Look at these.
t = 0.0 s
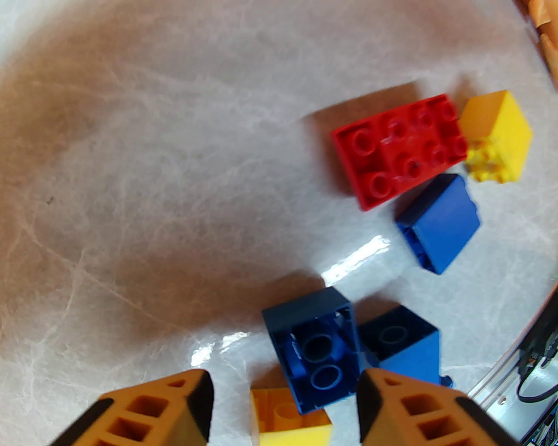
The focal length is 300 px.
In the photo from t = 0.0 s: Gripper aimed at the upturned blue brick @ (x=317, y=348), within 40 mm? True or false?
True
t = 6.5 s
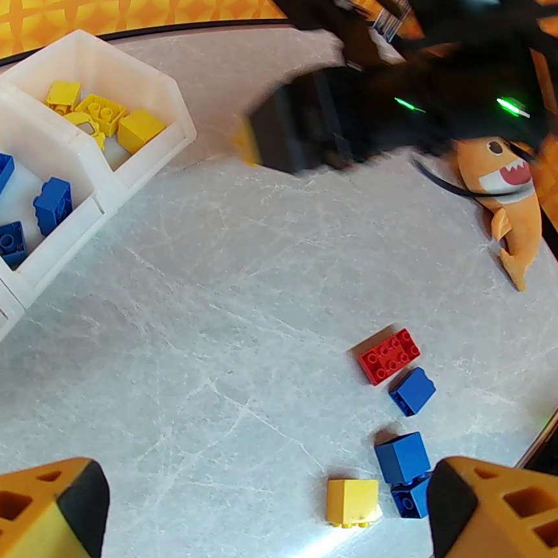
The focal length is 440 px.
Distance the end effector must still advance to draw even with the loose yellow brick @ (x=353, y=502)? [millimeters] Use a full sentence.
Along the gripper's pointing direction, the loose yellow brick @ (x=353, y=502) lies ahead of the fingertips by 117 mm.
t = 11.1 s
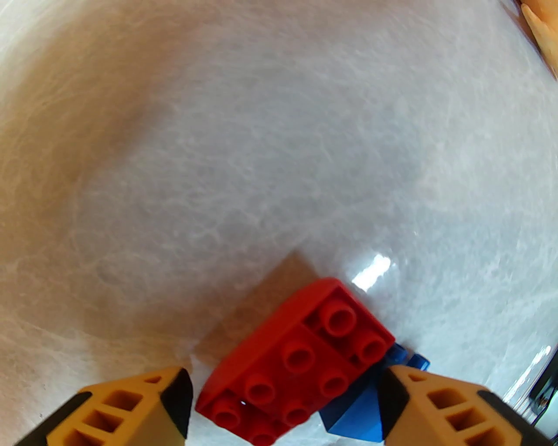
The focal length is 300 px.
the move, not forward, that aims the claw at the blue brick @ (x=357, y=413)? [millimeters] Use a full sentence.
To line the gripper up with the blue brick @ (x=357, y=413), it should move 35 mm to the right and 21 mm down.
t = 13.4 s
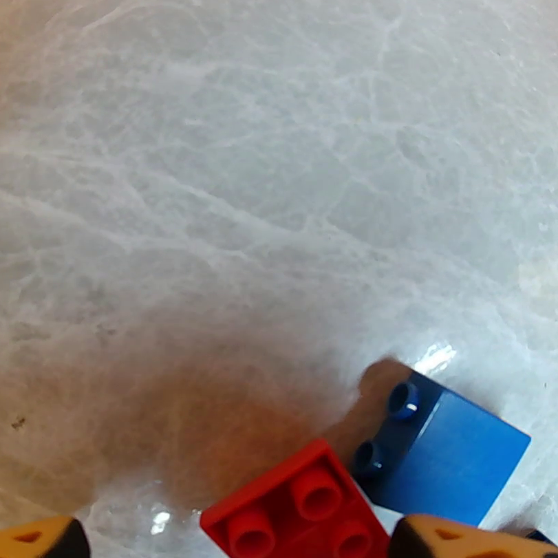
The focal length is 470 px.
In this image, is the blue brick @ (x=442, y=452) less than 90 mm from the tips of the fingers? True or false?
True
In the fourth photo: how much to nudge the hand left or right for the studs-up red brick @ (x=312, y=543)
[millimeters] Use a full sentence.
The left-right offset of the studs-up red brick @ (x=312, y=543) with respect to the end effector is 24 mm to the right.
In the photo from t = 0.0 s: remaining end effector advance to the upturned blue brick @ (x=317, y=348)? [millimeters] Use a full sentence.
The forward offset of the upturned blue brick @ (x=317, y=348) from the gripper's fingertips along the approach axis is 14 mm.
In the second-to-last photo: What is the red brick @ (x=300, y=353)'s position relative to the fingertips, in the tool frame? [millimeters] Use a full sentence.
In gripper coordinates, the offset from the fingertips to the red brick @ (x=300, y=353) is 12 mm to the right, 14 mm up and 5 mm back.
